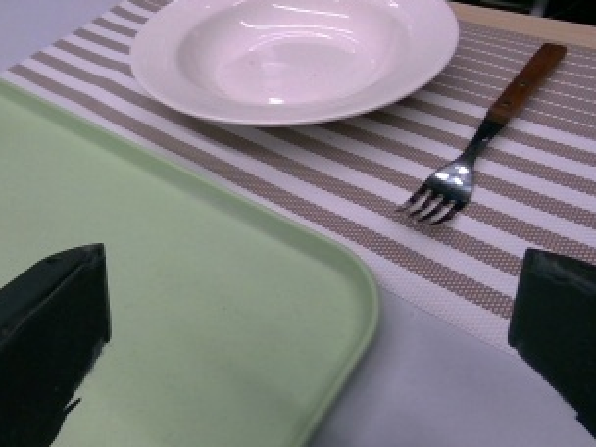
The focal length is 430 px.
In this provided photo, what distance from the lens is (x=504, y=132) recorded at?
0.845ft

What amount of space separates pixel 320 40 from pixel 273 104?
95 millimetres

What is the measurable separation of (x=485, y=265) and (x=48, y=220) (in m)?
0.22

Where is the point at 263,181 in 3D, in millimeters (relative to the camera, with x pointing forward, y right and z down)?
(239, -20, -24)

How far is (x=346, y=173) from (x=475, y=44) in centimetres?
16.8

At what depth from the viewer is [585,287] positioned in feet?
0.25

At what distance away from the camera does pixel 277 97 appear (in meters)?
0.28

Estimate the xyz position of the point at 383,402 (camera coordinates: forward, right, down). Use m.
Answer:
(0.161, 0.031, 0.067)

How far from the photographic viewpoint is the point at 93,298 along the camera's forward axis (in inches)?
2.98

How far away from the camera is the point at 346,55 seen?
30.8cm

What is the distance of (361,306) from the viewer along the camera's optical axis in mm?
180

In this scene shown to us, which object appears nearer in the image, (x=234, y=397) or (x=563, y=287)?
(x=563, y=287)

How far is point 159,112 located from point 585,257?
256mm

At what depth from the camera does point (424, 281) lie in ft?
0.64

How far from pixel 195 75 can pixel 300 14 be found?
0.11 metres

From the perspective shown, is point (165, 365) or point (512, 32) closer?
point (165, 365)

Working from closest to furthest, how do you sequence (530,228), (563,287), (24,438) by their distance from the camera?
(24,438) → (563,287) → (530,228)

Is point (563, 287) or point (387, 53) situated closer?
point (563, 287)

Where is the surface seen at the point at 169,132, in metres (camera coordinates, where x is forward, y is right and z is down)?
(0.272, -0.084, -0.059)

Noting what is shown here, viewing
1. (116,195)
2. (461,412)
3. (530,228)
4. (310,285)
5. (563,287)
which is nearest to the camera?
(563,287)

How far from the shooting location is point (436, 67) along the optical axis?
0.24 m

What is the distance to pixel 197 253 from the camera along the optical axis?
0.671 ft

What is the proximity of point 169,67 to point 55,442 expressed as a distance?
21.9 cm
